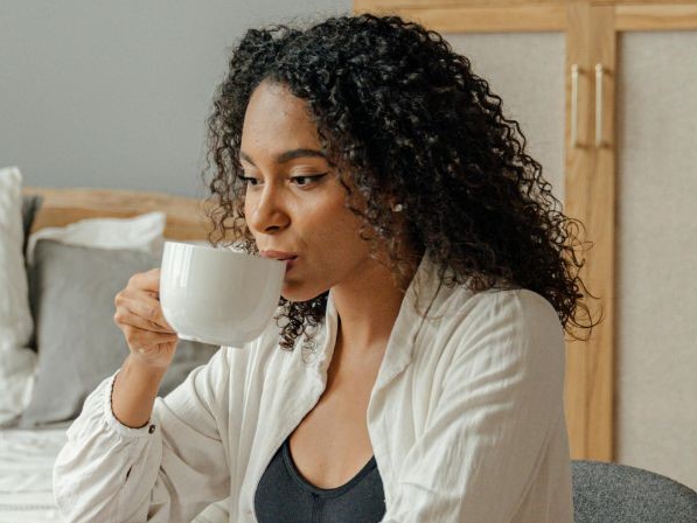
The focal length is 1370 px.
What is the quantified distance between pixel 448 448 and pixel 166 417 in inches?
16.5

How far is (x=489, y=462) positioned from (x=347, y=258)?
11.0 inches

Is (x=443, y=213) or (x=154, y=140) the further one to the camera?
(x=154, y=140)

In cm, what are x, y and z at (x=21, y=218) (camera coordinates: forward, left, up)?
(297, 72, 9)

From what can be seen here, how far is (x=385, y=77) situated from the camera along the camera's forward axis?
53.5 inches

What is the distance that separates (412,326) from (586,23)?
59.3 inches

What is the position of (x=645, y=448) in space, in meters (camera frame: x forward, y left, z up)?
(2.79, -0.59, -0.38)

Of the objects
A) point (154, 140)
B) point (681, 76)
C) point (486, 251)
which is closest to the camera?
point (486, 251)

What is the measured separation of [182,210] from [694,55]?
117 centimetres

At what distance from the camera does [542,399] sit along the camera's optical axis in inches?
48.9

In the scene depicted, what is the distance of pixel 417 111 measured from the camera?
1.36m

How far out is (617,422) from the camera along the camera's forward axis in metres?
2.80

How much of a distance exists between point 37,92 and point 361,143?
2.08m

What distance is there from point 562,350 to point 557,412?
6cm

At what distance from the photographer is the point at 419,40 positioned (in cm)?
141

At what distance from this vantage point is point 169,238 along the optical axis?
311cm

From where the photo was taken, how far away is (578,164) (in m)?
2.73

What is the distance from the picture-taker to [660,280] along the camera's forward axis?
2.75 m

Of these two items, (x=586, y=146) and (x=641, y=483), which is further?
(x=586, y=146)

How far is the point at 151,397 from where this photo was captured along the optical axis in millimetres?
1416

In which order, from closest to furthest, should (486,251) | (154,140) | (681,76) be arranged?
(486,251), (681,76), (154,140)

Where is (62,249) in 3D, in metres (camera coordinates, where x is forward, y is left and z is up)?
(2.88, 0.61, 0.03)

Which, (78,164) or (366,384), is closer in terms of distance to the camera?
(366,384)
